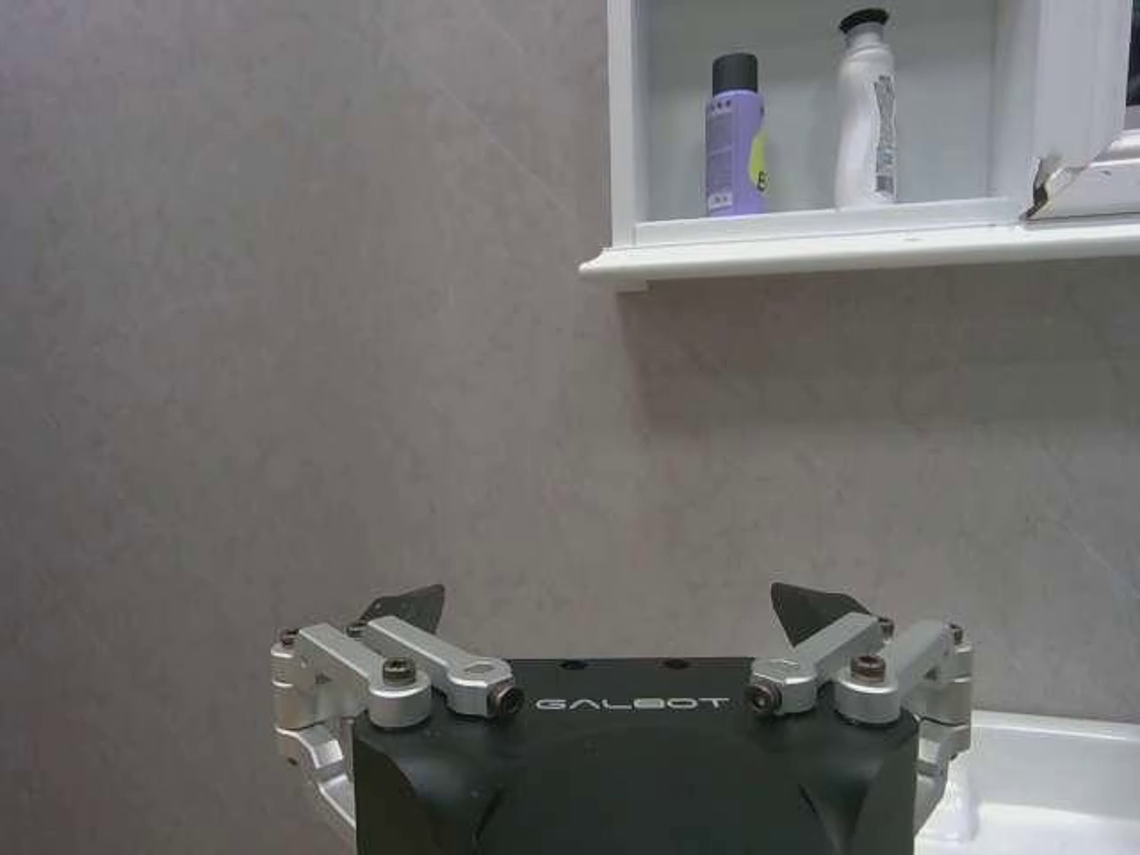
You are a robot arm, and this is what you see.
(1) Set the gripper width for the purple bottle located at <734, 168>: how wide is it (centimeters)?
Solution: About 3.5 centimeters
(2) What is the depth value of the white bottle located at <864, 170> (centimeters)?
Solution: About 43.5 centimeters
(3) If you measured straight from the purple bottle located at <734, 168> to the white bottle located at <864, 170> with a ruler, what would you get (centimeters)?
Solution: About 8.0 centimeters
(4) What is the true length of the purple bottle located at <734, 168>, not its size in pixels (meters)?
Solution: About 0.100 meters
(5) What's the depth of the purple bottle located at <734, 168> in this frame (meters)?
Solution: About 0.452 meters
